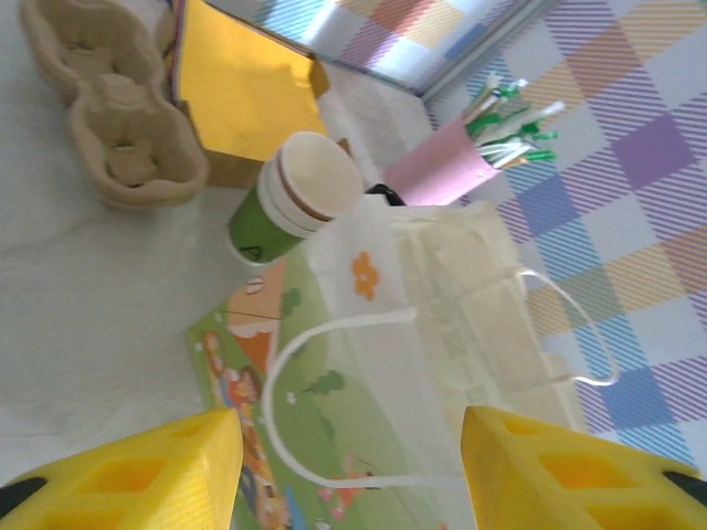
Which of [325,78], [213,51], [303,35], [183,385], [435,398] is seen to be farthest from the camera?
[303,35]

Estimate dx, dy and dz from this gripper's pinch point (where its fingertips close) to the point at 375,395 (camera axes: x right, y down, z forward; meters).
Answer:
(0.015, 0.036, 0.147)

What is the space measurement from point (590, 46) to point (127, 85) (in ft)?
2.372

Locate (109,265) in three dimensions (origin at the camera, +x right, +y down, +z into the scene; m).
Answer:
(-0.208, -0.001, 0.378)

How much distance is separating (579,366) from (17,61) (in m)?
0.873

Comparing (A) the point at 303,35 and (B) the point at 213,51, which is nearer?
(B) the point at 213,51

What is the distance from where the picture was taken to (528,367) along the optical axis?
28.9 cm

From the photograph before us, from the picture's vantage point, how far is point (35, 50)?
0.357 metres

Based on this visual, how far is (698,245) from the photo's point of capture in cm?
62.9

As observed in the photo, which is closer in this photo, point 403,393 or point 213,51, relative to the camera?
point 403,393

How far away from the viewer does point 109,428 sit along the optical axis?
33.2cm

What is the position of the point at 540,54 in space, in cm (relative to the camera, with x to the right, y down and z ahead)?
(35.2, -38.5, 78.1)

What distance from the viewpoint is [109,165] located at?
0.391 m

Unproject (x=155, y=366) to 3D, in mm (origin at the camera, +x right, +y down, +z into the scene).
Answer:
(-165, 86, 370)

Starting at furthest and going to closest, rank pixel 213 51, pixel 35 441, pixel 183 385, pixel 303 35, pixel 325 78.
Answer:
pixel 303 35, pixel 325 78, pixel 213 51, pixel 183 385, pixel 35 441

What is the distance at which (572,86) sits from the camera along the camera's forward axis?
0.744m

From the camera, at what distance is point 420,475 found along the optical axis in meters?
0.197

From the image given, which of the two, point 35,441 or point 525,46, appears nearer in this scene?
point 35,441

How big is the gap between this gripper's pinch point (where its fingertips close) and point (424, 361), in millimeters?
107

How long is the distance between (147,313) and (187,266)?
62 mm

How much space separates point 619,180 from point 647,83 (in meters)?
0.150

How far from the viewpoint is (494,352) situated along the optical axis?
306 mm

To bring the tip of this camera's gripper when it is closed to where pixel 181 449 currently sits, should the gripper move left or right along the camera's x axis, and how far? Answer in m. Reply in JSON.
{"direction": "left", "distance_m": 0.028}

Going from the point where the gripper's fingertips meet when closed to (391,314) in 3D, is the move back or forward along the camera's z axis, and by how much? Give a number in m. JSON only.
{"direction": "forward", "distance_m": 0.105}

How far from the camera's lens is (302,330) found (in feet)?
0.887

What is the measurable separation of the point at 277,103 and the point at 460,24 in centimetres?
45.2

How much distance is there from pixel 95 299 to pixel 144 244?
6.9cm
